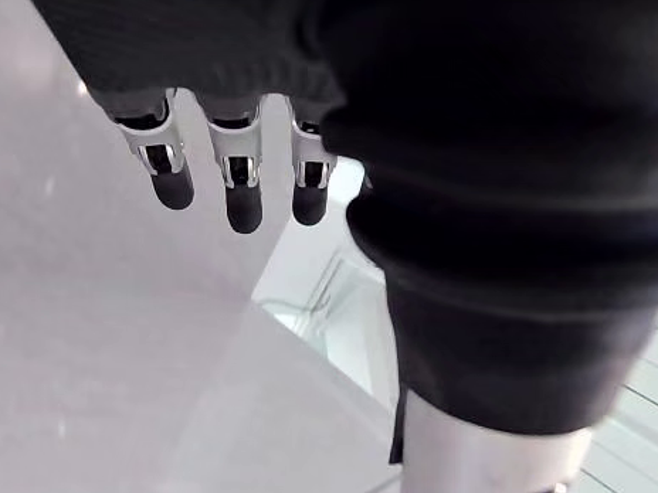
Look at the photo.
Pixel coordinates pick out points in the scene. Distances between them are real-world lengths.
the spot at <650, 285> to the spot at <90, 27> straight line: 3.7 inches
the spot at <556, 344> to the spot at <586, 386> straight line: 0.4 inches
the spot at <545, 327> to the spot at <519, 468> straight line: 1.2 inches
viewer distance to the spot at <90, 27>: 2.9 inches
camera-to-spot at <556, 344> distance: 2.7 inches
